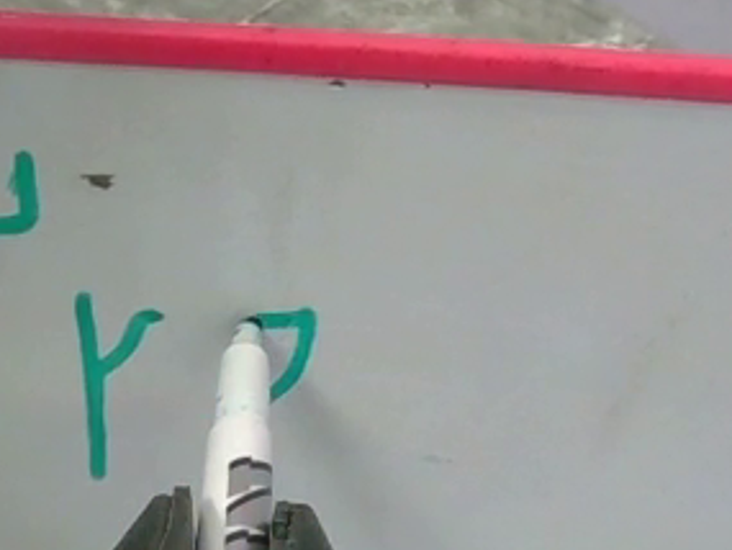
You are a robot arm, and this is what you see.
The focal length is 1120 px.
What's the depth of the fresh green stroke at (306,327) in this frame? 19.2 centimeters
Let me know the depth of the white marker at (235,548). 13.8 centimeters
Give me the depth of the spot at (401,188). 18.0 centimeters
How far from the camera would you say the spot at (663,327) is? 19.8 centimeters
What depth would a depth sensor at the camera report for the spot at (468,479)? 21.2 centimeters
